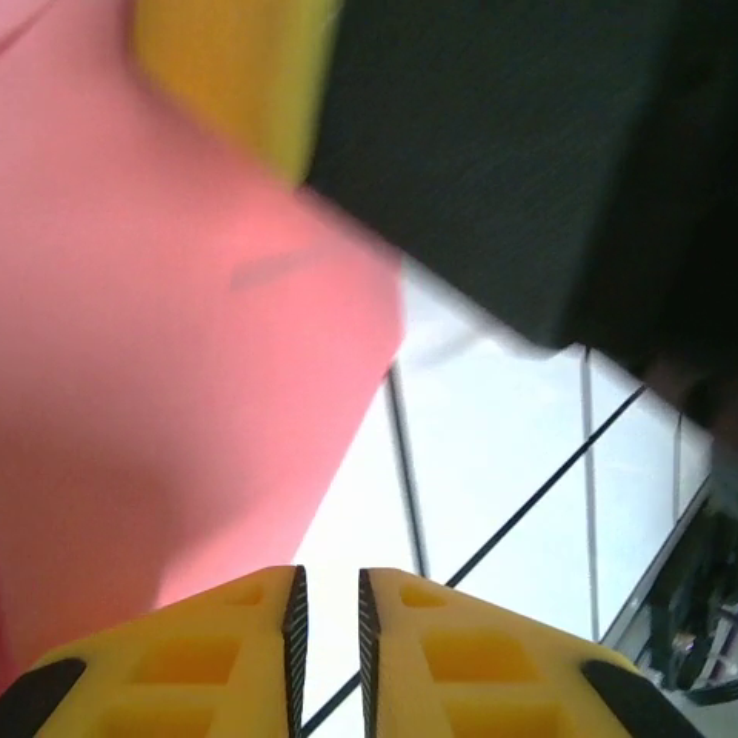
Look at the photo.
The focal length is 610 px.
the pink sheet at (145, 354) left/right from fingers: 3 centimeters left.
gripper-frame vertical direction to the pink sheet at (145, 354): Up.
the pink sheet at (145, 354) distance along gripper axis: 2 centimeters.
